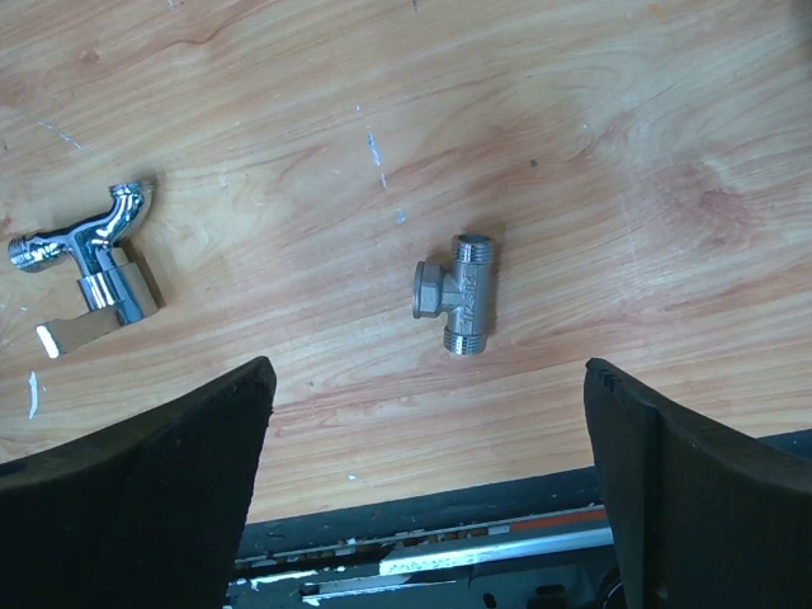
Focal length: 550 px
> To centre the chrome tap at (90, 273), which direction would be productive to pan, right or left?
left
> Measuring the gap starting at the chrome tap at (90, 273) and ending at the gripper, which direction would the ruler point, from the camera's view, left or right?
right
